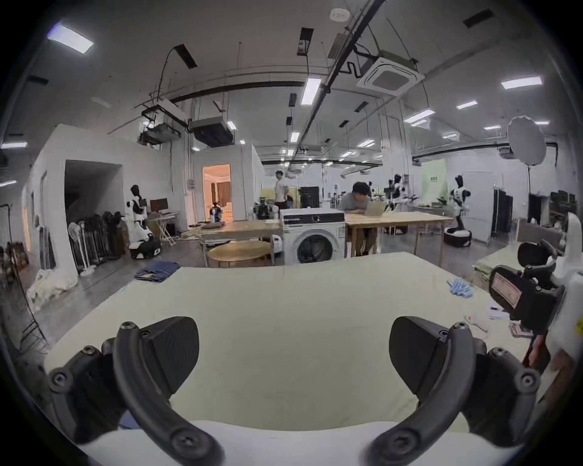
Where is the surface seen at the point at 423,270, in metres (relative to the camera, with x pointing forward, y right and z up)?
(0.854, 0.812, -0.228)

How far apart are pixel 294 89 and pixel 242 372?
7515 millimetres

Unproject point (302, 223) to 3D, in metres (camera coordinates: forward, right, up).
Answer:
(1.528, 0.095, 0.090)

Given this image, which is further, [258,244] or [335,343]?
[258,244]

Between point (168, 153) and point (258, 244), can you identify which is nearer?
point (258, 244)

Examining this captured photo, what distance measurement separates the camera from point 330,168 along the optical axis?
7978 mm

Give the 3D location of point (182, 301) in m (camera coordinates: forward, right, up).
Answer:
(0.658, -0.508, -0.313)

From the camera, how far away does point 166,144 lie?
180.31 inches

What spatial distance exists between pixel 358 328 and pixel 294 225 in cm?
111.5

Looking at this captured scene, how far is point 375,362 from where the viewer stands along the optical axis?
13.97 inches

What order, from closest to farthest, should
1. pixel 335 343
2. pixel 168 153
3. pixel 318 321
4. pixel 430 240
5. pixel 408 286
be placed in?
pixel 335 343 < pixel 318 321 < pixel 408 286 < pixel 430 240 < pixel 168 153

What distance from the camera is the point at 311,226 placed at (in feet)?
5.052

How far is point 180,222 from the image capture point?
524.9cm

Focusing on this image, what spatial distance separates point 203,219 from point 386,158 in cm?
757.2

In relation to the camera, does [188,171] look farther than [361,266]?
Yes

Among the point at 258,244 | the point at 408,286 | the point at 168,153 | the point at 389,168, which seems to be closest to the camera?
the point at 408,286

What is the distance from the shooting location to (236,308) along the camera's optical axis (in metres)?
0.650

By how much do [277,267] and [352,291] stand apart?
0.513 m

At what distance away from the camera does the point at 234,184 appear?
5991mm

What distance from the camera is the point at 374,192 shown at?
6557 millimetres

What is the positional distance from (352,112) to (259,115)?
447.7cm

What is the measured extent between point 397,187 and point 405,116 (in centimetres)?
437.9

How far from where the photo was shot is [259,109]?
644.5 cm
